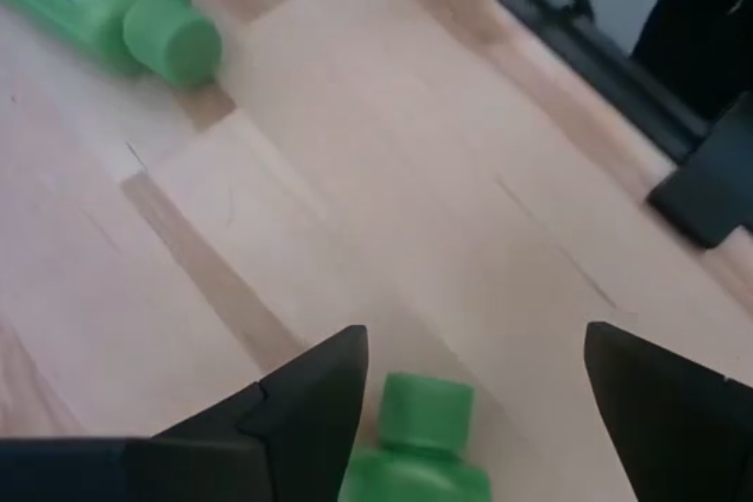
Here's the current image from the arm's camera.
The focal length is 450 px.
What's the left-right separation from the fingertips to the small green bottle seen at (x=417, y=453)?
Left: 1.6 centimeters
